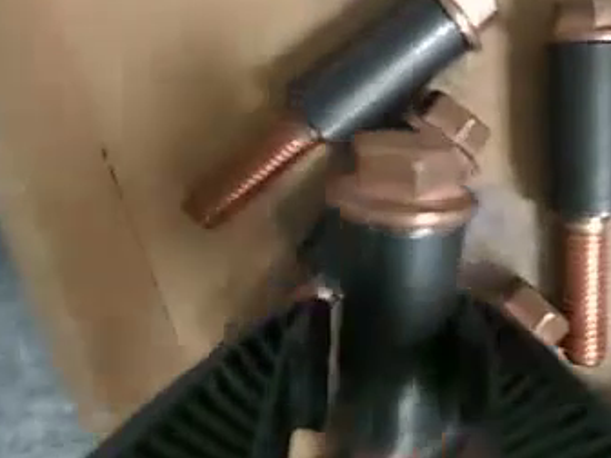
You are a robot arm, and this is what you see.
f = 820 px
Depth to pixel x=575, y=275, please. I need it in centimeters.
approx. 17 centimeters

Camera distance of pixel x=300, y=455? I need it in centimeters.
approx. 19 centimeters

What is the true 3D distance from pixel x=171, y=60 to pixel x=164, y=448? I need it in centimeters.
approx. 11 centimeters

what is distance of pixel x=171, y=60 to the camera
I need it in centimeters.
approx. 19 centimeters

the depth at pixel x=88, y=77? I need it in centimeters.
approx. 19 centimeters

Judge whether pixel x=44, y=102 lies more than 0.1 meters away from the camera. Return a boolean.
true

